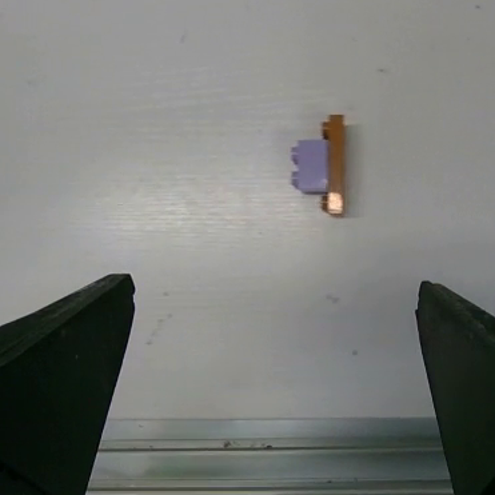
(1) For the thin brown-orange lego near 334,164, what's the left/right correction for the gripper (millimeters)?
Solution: right: 30mm
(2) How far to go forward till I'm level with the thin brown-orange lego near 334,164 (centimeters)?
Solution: 16.3cm
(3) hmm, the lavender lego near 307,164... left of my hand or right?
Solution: right
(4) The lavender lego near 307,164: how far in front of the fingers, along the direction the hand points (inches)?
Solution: 6.4in
